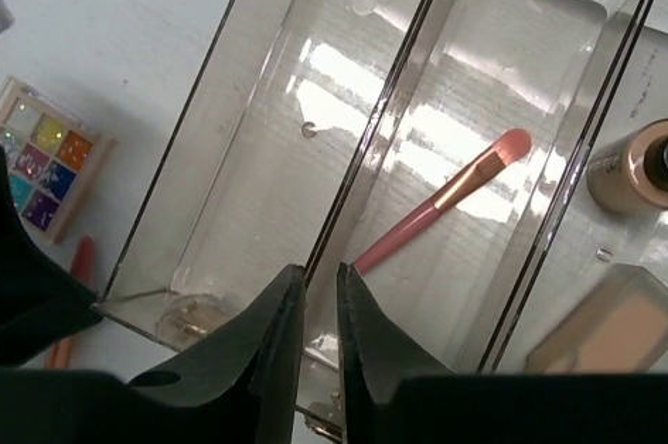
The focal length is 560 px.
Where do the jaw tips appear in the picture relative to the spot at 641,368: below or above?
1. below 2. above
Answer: 2. above
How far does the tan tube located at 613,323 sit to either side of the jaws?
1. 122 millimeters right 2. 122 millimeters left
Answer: 1. 122 millimeters right
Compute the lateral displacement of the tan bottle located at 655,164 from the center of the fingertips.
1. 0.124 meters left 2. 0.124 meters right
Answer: 2. 0.124 meters right
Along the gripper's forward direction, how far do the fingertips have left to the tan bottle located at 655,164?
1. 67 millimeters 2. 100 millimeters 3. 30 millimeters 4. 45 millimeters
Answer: 1. 67 millimeters
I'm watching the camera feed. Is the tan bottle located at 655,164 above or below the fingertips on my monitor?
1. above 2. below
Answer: 1. above
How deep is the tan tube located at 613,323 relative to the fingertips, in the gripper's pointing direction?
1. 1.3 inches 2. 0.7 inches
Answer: 1. 1.3 inches
